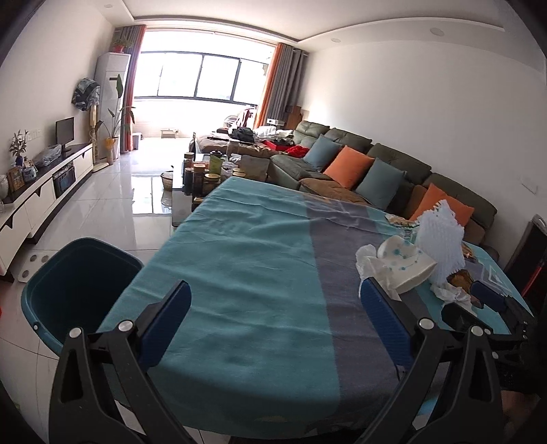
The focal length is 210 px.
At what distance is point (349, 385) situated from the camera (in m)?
0.14

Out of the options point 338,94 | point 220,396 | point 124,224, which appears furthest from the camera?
point 338,94

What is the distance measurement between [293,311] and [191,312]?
0.341 ft

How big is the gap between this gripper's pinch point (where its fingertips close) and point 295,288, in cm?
11.7

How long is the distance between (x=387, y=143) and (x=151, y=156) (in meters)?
3.39

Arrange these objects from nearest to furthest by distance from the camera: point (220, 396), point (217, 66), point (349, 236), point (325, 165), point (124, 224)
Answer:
point (220, 396) → point (349, 236) → point (124, 224) → point (325, 165) → point (217, 66)

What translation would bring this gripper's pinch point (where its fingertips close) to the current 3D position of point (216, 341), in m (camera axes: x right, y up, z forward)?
(-0.051, -0.069, 0.024)

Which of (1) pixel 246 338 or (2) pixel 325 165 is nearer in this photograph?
(1) pixel 246 338

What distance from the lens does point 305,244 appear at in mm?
325

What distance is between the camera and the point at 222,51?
3.51 meters

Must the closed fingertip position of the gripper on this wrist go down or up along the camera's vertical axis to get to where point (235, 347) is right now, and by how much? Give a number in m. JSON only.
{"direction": "down", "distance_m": 0.074}

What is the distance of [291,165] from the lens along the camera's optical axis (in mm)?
2104

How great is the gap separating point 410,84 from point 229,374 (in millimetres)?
2573

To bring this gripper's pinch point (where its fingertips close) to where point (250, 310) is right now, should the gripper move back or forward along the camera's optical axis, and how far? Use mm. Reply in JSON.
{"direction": "forward", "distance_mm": 65}

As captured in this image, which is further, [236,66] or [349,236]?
[236,66]

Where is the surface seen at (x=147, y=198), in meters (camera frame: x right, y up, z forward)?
(-1.260, 0.221, 1.785)

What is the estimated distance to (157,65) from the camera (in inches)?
126.65

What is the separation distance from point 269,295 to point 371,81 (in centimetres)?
283.7

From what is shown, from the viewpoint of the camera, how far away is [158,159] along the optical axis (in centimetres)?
280.2

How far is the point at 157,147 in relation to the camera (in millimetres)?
3396

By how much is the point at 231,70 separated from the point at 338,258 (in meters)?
5.37

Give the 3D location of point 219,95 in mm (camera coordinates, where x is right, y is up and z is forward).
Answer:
(-1347, 3030, 4286)

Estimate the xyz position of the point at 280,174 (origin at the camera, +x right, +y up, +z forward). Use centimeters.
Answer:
(5.3, 49.7, 220.0)

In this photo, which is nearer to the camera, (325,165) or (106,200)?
(106,200)

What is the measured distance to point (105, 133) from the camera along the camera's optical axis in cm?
214.9

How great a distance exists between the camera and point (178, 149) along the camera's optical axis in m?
3.48

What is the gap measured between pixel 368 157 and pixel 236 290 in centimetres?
192.7
